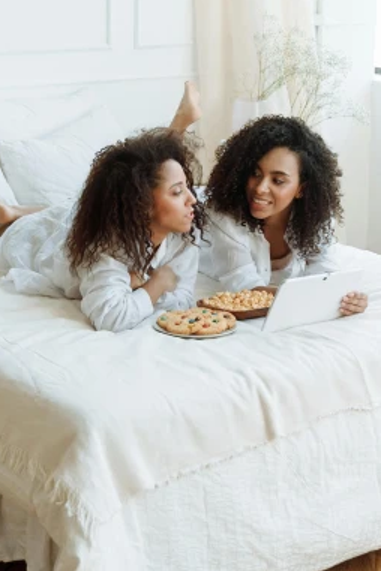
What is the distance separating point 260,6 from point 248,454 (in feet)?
8.03

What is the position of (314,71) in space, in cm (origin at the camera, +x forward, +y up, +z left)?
(459, 82, -47)

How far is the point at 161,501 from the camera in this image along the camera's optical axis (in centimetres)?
231

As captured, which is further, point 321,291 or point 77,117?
point 77,117

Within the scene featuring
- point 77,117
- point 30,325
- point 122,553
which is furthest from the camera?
point 77,117

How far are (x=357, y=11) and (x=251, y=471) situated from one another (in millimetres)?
2903

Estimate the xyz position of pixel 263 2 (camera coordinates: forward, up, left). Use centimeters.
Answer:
(445, 105, -27)

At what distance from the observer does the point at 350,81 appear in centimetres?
489

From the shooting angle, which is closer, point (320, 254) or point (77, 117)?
point (320, 254)

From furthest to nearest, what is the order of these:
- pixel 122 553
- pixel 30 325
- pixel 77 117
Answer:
pixel 77 117 > pixel 30 325 > pixel 122 553

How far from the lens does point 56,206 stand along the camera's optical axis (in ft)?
11.4

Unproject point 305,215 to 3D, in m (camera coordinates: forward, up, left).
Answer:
(3.12, 0.18, -0.30)

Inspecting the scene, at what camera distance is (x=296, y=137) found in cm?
309

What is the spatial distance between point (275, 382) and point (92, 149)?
5.27 feet

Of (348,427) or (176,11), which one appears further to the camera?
(176,11)

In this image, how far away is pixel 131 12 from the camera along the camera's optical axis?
14.2ft

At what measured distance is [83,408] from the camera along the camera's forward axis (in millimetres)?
2253

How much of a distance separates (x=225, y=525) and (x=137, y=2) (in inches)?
96.4

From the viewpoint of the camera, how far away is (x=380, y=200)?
16.3ft

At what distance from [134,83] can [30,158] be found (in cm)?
79

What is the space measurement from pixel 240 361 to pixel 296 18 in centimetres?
239

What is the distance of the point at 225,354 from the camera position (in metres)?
2.58

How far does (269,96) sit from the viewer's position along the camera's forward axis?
4.52 metres
